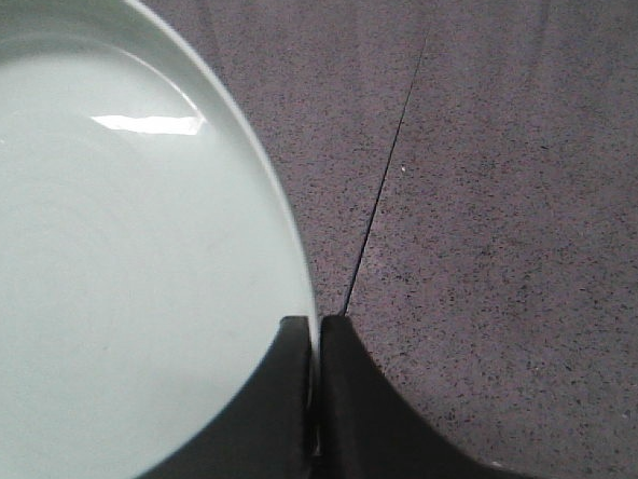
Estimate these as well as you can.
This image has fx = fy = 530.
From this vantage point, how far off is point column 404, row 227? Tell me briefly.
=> It's about 39 cm away.
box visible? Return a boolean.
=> false
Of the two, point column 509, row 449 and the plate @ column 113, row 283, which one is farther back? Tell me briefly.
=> I'd go with point column 509, row 449.
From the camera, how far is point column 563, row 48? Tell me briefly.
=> The camera is 56 cm from point column 563, row 48.
